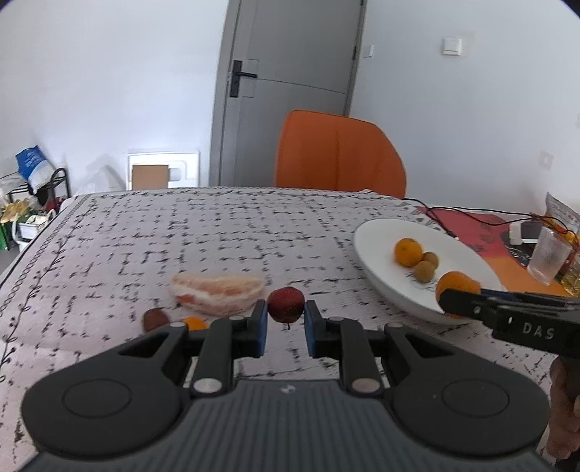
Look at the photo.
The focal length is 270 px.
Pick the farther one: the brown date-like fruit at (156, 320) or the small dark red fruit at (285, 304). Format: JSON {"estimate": "brown date-like fruit"}
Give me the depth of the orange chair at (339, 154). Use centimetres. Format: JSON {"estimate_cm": 80.5}
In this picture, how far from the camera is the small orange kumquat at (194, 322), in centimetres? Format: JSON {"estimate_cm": 18.6}
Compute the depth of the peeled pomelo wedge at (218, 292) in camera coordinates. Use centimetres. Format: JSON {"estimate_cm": 21.7}
